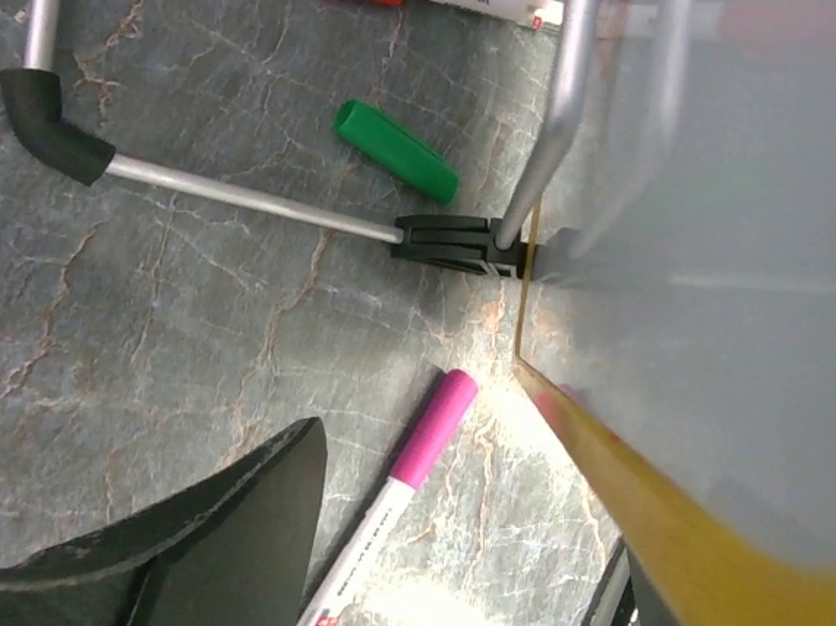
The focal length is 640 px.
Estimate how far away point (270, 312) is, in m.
0.179
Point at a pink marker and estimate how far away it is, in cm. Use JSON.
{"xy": [456, 391], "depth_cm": 21.4}
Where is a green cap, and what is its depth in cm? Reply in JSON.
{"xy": [365, 125], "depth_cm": 18.1}
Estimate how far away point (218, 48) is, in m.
0.161
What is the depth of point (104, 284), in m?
0.151
